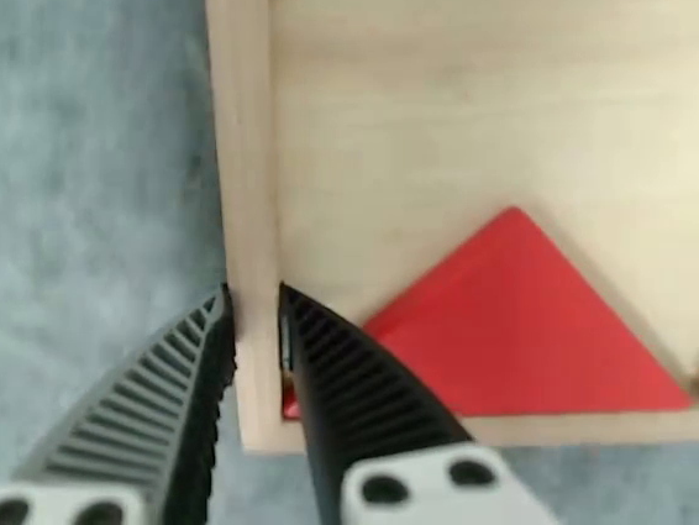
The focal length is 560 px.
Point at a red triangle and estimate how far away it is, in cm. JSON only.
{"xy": [503, 330], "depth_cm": 14.1}
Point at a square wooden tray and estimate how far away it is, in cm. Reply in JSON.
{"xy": [415, 83], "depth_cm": 12.4}
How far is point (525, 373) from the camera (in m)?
0.145
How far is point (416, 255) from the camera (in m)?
0.138
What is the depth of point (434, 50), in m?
0.121
